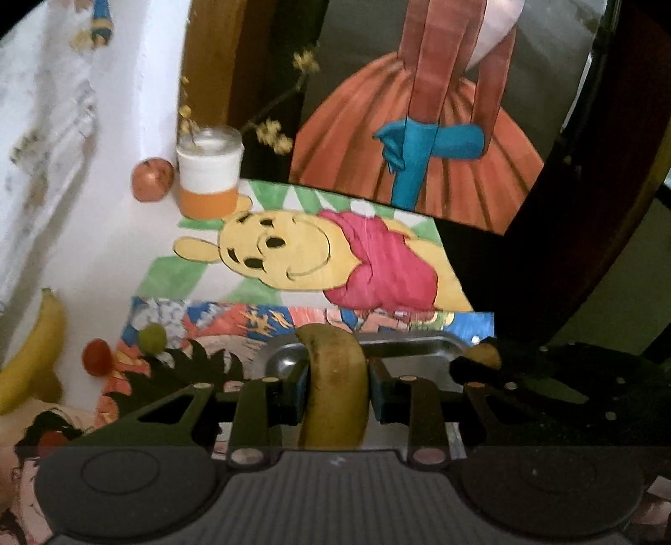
how far behind the red cherry fruit at (97, 356), depth-wise, is the reddish apple at (151, 180)?
A) 22 inches
B) 15 inches
C) 6 inches
D) 9 inches

C) 6 inches

how far behind pixel (352, 401), depth-wise, is the green grape at (151, 335)?
A) 6 inches
B) 4 inches
C) 3 inches
D) 8 inches

B) 4 inches

how far behind the brown fruit at (488, 356), depth-wise, is the white-and-orange jar at (209, 176)?
A) 5 inches
B) 2 inches
C) 4 inches
D) 3 inches

A) 5 inches

how far behind the yellow-brown banana at (335, 377), depth-wise, is the metal tray at (419, 342)?
A) 6 inches
B) 13 inches
C) 26 inches
D) 52 inches

A) 6 inches

Less than 14 inches between the lens and pixel (523, 92)?
A) Yes
B) No

B) No

